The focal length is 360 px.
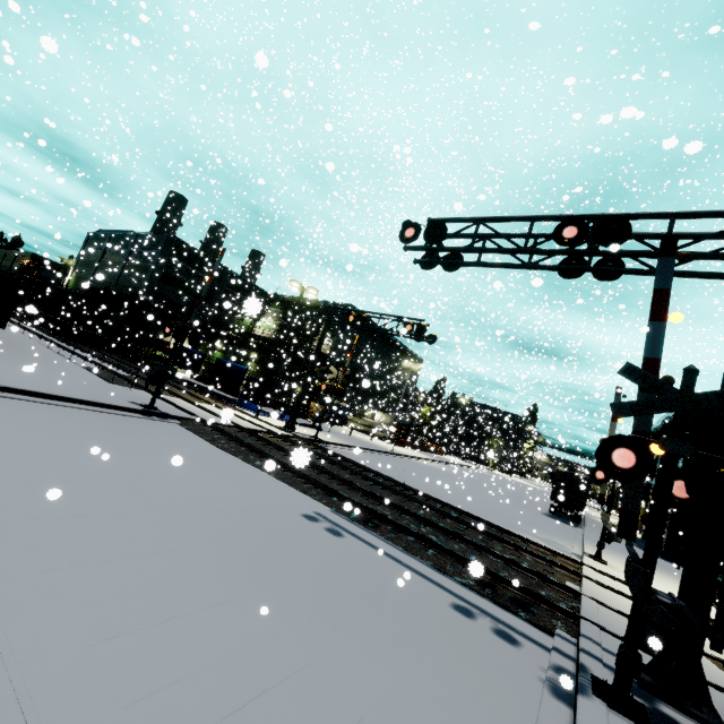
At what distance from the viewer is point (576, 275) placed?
9.38 metres

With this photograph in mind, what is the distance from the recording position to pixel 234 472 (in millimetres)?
11172

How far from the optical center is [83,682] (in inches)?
126

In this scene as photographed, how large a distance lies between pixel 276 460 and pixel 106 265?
1972 inches

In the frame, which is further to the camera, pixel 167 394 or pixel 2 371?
pixel 167 394

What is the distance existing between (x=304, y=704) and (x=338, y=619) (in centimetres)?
172

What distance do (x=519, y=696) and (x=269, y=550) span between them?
14.7 ft

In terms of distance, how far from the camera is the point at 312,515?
966 centimetres

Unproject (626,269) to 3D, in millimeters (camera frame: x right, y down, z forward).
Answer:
(6134, -2141, 8406)

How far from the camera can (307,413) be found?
1501 inches

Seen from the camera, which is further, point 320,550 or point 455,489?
point 455,489

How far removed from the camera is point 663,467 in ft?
18.6

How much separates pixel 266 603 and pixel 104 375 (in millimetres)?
20725

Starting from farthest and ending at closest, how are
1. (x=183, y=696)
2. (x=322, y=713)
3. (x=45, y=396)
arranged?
(x=45, y=396) > (x=322, y=713) > (x=183, y=696)

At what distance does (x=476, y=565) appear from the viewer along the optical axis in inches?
84.3

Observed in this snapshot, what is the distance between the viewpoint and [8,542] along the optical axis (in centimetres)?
467

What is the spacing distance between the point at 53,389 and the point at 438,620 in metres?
14.2

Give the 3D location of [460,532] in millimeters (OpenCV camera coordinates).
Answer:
(3589, 6173, 13125)

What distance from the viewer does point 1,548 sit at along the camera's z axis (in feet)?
14.8

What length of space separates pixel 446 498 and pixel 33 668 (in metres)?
18.8

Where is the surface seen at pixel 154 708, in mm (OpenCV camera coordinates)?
(-1827, 3051, 3186)

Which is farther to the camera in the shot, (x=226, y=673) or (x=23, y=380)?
(x=23, y=380)

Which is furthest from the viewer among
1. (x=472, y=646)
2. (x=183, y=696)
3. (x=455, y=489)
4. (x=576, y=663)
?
(x=455, y=489)
